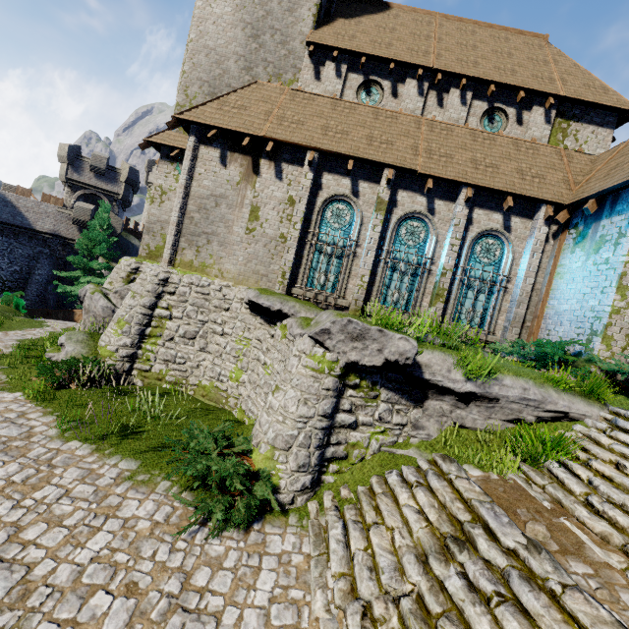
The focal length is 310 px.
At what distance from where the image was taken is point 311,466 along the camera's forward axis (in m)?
6.93

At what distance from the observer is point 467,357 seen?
24.6 feet

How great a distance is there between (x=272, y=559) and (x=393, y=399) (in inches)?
167

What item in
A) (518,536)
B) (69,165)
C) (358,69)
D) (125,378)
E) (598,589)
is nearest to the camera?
(598,589)

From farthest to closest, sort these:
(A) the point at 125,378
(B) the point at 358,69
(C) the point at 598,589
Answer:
(B) the point at 358,69, (A) the point at 125,378, (C) the point at 598,589

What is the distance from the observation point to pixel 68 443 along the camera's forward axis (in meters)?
7.10

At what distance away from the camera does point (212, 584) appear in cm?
483

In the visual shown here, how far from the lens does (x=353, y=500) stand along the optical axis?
666 centimetres

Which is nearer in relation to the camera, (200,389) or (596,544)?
(596,544)

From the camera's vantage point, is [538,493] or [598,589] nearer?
[598,589]

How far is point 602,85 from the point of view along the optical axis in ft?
49.5

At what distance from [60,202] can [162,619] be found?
3939cm

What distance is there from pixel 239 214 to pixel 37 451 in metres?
9.55

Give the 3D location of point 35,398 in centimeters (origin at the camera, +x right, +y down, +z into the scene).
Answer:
(-779, 235, 880)

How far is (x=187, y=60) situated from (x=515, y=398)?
19.8 meters

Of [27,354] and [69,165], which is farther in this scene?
[69,165]

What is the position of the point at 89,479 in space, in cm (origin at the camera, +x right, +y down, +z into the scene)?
(-448, 328, 627)

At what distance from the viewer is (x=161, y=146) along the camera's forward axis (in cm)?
1566

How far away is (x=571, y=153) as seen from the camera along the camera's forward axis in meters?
13.3

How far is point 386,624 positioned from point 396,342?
15.0 feet

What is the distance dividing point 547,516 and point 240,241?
11.9 m

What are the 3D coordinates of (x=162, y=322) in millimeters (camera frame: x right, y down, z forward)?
(-5847, 322, 12109)

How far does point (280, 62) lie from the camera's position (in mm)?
15195
